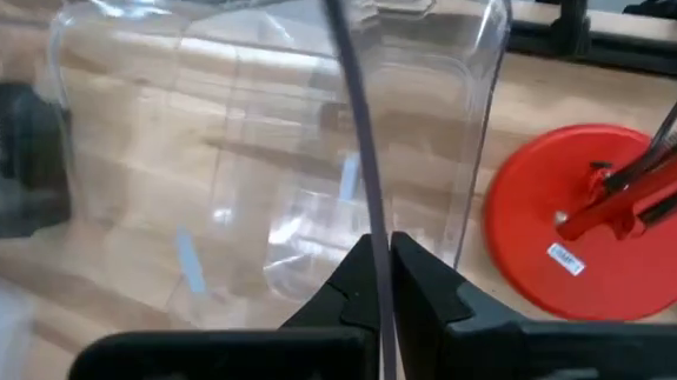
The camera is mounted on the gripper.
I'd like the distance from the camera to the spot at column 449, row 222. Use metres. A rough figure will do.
0.33 metres
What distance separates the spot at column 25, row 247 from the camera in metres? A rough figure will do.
0.47 metres
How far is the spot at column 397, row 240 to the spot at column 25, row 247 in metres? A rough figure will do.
0.55 metres
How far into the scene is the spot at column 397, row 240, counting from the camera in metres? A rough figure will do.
0.10 metres
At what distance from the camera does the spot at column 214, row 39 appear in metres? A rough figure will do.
0.40 metres
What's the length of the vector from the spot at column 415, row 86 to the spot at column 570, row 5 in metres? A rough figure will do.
0.13 metres
